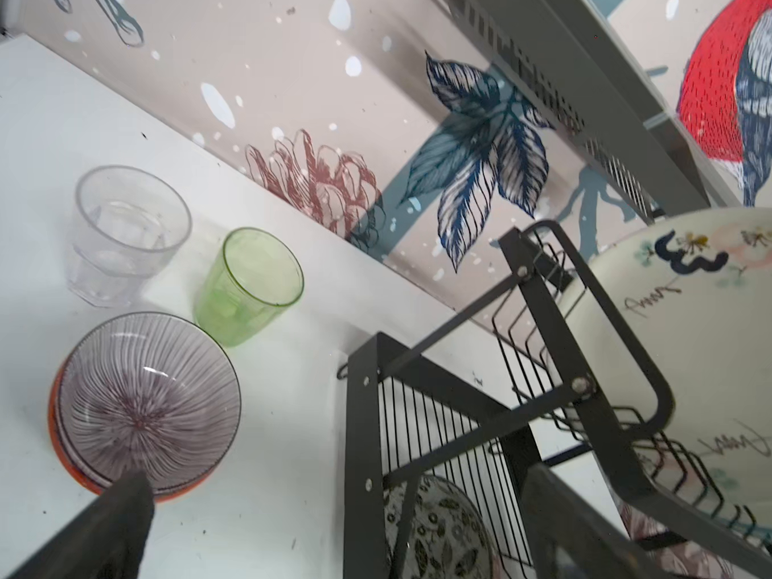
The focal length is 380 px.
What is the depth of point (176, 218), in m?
0.336
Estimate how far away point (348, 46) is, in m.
0.511
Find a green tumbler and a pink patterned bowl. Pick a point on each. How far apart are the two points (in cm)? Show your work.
Green tumbler: at (251, 252), depth: about 38.7 cm
Pink patterned bowl: at (145, 399), depth: about 28.6 cm
Gap across the image: about 12.0 cm
Depth gap = 38.7 - 28.6 = 10.1 cm
Distance = sqrt(gap across the image^2 + depth gap^2) = sqrt(12.0^2 + 10.1^2) = 15.7 cm
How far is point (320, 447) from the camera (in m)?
0.384
